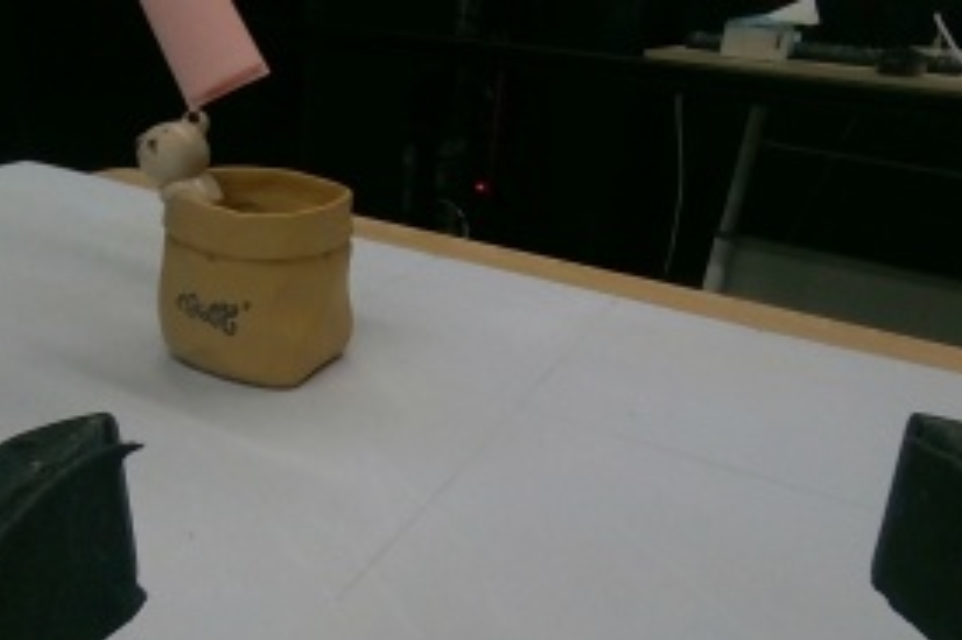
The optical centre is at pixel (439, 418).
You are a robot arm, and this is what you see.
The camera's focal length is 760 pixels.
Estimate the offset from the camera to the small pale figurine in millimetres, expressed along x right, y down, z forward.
(-101, -107, 291)
